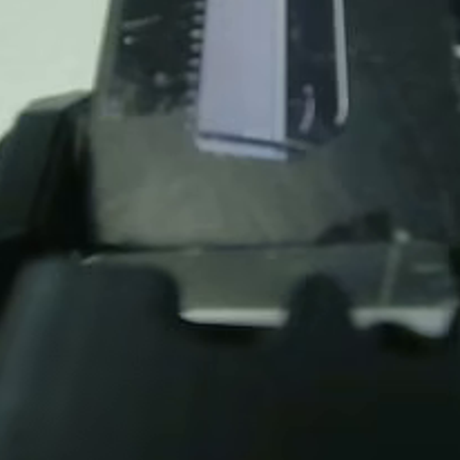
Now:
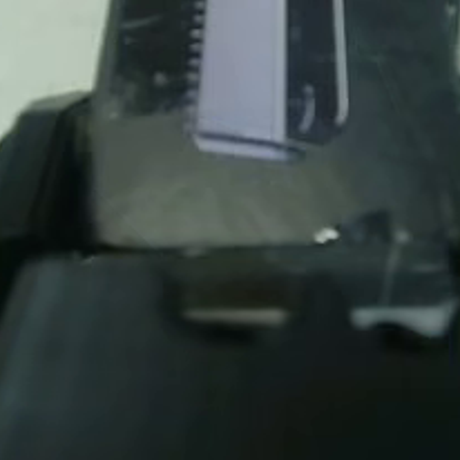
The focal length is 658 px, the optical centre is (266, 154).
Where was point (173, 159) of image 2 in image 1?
moved
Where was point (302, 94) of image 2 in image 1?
moved
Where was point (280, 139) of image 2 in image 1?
moved
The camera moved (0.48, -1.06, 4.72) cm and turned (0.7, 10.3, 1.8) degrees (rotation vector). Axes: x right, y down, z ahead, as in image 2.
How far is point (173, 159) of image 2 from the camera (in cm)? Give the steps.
Match in image 1: it moved, so can't triangulate
Depth by eye ≈ 8.9 cm
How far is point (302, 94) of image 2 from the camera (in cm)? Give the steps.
Match in image 1: it moved, so can't triangulate
Depth by eye ≈ 9.2 cm
